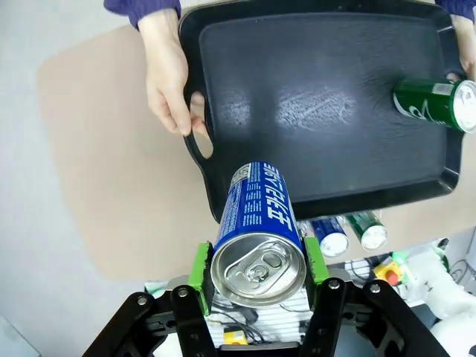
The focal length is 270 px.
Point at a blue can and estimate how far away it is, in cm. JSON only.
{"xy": [258, 264], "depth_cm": 13.0}
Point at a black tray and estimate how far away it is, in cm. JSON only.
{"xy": [296, 77], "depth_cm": 33.2}
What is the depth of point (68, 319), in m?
2.113
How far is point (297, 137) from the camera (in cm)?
35.8
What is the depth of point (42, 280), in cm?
194.2
